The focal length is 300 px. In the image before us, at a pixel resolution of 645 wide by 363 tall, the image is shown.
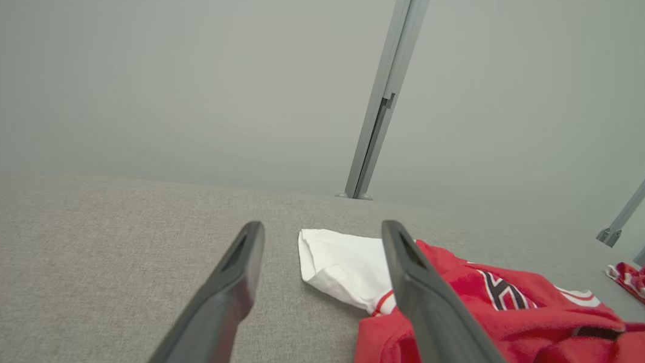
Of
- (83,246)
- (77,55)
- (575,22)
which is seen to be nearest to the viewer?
(83,246)

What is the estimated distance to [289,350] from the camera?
0.194 meters

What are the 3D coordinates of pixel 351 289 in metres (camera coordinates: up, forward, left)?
(-0.087, 0.230, -0.023)

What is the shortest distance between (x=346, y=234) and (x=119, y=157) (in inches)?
21.70

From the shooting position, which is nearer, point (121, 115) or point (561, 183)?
point (121, 115)

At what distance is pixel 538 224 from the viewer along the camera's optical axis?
0.531 m

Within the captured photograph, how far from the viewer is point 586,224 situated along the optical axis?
0.995 meters

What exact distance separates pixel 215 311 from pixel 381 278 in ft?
0.683

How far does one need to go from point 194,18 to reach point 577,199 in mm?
1195

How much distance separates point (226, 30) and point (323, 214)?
41.6 cm

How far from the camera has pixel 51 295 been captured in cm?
20.0

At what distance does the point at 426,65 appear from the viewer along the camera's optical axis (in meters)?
0.685

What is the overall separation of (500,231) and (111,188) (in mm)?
551

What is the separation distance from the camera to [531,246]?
1.399ft

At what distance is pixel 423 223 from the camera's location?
1.375 ft

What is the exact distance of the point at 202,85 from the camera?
60.8 cm

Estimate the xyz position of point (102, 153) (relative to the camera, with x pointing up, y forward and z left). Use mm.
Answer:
(58, 623, 457)

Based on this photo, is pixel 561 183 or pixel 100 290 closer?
pixel 100 290

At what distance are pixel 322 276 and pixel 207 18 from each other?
0.541 m

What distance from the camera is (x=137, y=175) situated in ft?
2.145

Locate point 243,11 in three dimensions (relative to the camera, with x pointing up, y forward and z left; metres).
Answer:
(0.312, 0.571, 0.145)

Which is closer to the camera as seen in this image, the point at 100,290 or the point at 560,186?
the point at 100,290

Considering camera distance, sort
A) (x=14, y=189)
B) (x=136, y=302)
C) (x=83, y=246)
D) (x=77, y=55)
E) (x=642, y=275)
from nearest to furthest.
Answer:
(x=136, y=302)
(x=83, y=246)
(x=14, y=189)
(x=642, y=275)
(x=77, y=55)
